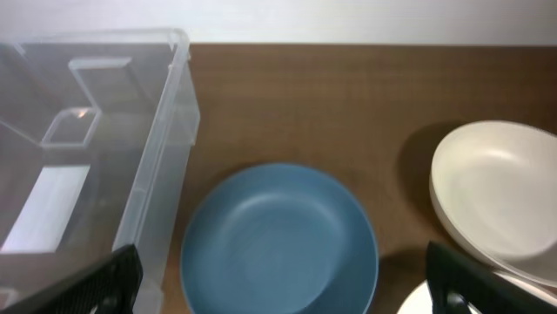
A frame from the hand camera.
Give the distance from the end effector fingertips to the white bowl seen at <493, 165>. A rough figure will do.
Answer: around 41 cm
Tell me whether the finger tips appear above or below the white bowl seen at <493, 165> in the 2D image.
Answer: below
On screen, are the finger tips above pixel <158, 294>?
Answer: yes
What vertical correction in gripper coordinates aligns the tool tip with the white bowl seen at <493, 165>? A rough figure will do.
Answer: down 10 cm
